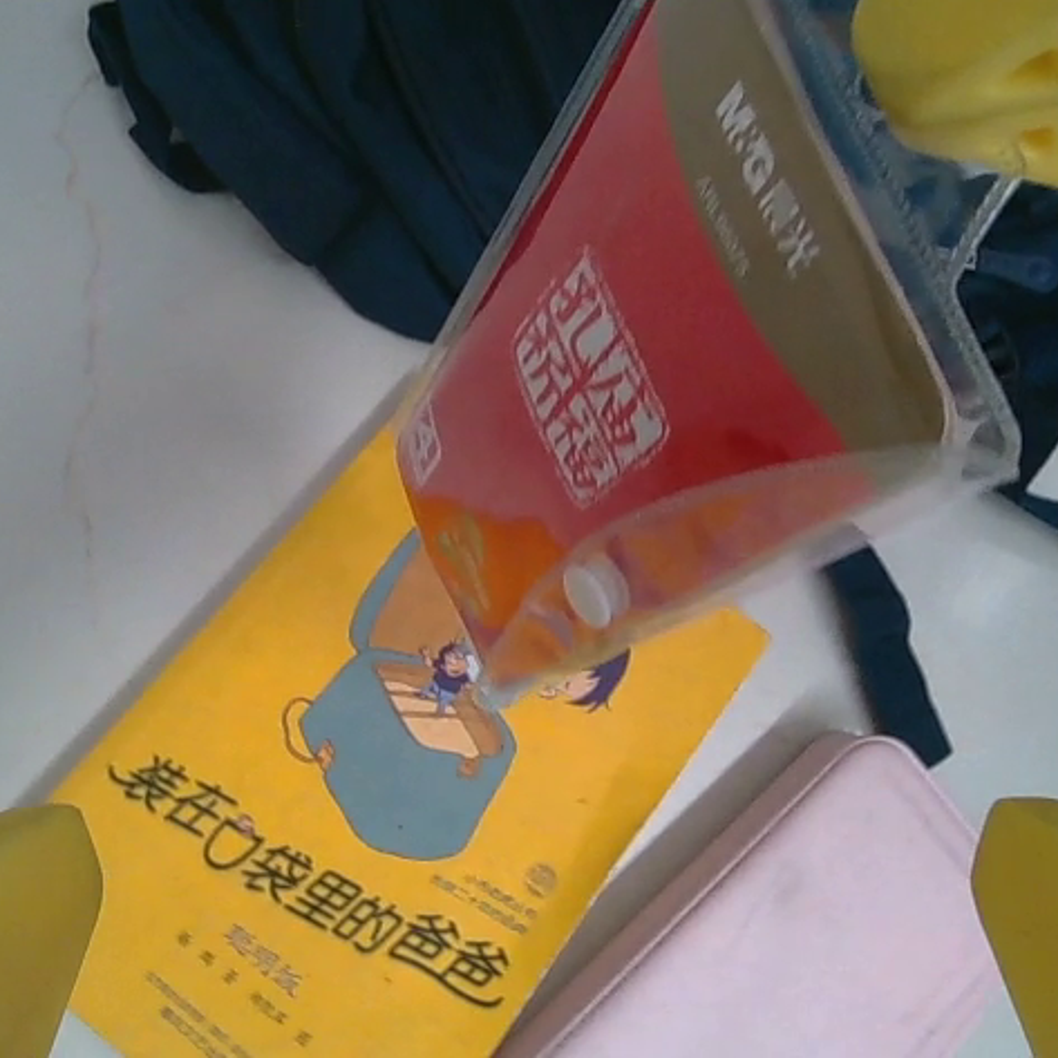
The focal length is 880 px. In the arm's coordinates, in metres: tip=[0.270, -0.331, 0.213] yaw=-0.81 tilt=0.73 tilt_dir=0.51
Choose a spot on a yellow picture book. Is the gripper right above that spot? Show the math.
Yellow picture book: pixel (410, 837)
Where the gripper would land: (412, 783)
Error right in the picture: about -0.001 m
Error up in the picture: about -0.016 m
Picture right, in the arm's axes = (cos(yaw), sin(yaw)) = (cos(-0.81), sin(-0.81)) = (0.689, -0.724)
Picture up, in the arm's axes = (-sin(yaw), cos(yaw)) = (0.724, 0.689)
Move = error right * picture right + error up * picture up = -0.001 * (0.689, -0.724) + (-0.016) * (0.724, 0.689) = (-0.012, -0.010) m
New position = tip + move = (0.270, -0.331) + (-0.012, -0.010) = (0.258, -0.341) m
Distance to move = sqrt((-0.012)^2 + (-0.010)^2) = 0.016 m
Lined up (within 0.02 m)? 0.016 < 0.02, so yes
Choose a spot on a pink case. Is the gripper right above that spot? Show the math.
Pink case: pixel (810, 927)
Where the gripper would land: (412, 783)
Error right in the picture: about 0.119 m
Error up in the picture: about -0.044 m
Picture right, in the arm's axes = (cos(yaw), sin(yaw)) = (cos(-0.81), sin(-0.81)) = (0.689, -0.724)
Picture up, in the arm's axes = (-sin(yaw), cos(yaw)) = (0.724, 0.689)
Move = error right * picture right + error up * picture up = 0.119 * (0.689, -0.724) + (-0.044) * (0.724, 0.689) = (0.050, -0.116) m
New position = tip + move = (0.270, -0.331) + (0.050, -0.116) = (0.320, -0.447) m
Distance to move = sqrt(0.050^2 + (-0.116)^2) = 0.126 m
Lined up (within 0.02 m)? 0.126 >= 0.02, so no
